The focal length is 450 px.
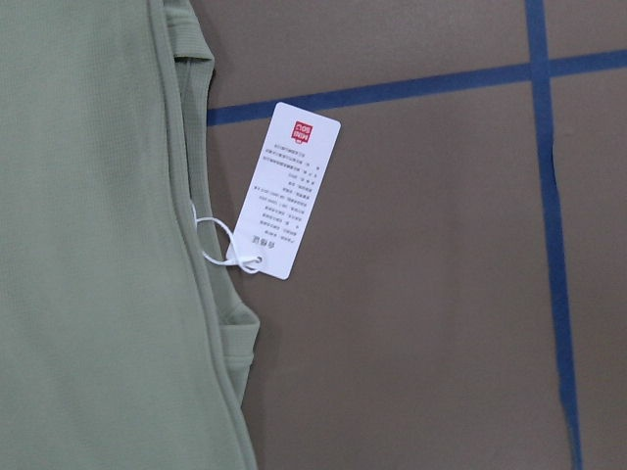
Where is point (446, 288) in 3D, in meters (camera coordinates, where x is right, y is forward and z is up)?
(0.077, 0.267, -0.032)

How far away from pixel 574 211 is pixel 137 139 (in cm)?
25.6

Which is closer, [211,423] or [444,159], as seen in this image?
[444,159]

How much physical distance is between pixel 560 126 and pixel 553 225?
0.183ft

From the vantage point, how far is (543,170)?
0.844ft

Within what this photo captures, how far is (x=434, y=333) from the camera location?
269 millimetres

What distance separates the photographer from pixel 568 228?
0.849 feet

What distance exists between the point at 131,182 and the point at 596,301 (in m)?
0.280

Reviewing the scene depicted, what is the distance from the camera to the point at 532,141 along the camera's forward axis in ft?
0.841

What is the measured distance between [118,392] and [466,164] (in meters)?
0.252

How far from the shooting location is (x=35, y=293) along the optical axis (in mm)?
283

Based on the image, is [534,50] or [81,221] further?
[81,221]

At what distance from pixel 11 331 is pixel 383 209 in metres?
0.247

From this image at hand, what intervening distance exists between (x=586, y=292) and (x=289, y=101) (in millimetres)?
204

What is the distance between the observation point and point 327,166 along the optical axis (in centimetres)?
26.6

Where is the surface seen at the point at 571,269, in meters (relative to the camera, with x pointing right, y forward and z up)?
(0.148, 0.260, -0.021)

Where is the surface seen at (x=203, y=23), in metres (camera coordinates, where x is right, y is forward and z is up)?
(-0.065, 0.266, 0.123)

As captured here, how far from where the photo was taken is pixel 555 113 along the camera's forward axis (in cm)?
25.4

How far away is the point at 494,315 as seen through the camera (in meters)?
0.266

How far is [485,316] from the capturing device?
0.266m
